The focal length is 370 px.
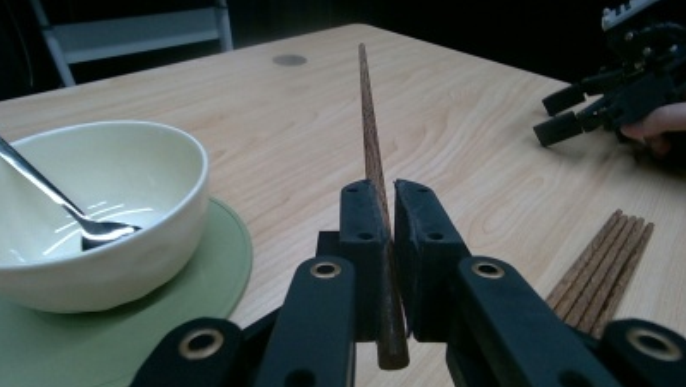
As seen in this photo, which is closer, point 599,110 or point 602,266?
point 602,266

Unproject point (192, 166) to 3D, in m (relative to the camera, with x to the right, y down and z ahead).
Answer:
(-0.090, -0.016, 0.223)

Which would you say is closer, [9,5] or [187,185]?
[187,185]

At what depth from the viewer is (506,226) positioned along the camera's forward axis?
28.2 cm

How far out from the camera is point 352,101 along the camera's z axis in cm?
44.3

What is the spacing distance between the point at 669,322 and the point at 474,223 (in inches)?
5.02

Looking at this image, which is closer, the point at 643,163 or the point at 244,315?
the point at 244,315

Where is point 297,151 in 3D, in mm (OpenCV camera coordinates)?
(-42, -39, 349)

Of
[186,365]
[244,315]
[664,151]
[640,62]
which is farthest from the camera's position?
[664,151]

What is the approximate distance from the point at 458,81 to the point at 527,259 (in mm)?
332

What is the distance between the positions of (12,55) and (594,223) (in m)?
1.85

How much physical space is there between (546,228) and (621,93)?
153 millimetres

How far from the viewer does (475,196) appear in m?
0.31

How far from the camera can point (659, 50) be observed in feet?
1.04

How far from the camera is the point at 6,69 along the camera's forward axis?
1.37 m

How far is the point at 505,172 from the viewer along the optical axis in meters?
0.34

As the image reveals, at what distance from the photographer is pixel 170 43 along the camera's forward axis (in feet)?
5.52

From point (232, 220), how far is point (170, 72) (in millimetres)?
317

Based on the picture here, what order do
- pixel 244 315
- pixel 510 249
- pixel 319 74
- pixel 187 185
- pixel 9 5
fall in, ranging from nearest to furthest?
pixel 244 315 → pixel 187 185 → pixel 510 249 → pixel 319 74 → pixel 9 5

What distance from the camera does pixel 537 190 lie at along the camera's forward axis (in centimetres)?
32.2

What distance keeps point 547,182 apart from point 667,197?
105mm

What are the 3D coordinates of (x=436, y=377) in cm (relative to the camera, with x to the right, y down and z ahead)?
(4.8, 9.4, 18.8)

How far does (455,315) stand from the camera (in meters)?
0.07
